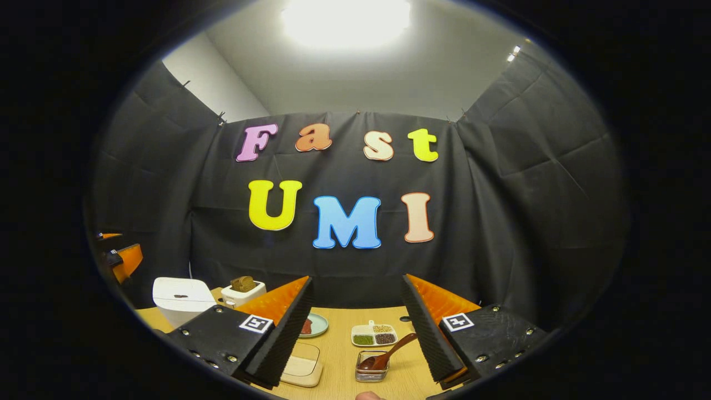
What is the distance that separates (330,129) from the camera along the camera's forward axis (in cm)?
109.6

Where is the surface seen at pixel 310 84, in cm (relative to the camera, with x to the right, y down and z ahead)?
(-64.7, -181.1, 187.6)

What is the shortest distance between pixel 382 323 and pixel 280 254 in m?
0.67

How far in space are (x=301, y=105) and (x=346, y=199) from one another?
7.461 feet

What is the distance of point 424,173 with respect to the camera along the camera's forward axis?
1.07m

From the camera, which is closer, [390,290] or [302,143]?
[390,290]

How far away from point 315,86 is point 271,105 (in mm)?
875

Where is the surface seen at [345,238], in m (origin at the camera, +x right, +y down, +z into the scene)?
(-0.067, 0.222, 0.942)

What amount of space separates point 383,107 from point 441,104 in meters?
0.83

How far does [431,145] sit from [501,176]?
0.57m

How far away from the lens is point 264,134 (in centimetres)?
104.6

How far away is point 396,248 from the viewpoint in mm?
937

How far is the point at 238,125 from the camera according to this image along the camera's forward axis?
107.7 centimetres

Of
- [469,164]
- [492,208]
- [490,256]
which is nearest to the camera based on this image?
[490,256]

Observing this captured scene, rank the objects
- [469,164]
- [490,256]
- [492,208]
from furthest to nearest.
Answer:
[469,164]
[492,208]
[490,256]

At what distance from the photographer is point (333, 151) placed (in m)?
1.07

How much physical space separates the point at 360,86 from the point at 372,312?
2592 mm

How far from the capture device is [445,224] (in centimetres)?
98.0

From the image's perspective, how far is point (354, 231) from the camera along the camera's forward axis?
0.96m

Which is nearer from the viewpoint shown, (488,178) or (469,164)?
(488,178)

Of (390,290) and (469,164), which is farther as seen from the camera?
(469,164)

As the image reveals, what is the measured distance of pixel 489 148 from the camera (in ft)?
2.68

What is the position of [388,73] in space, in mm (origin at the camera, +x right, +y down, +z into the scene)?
(370, -1752, 1598)
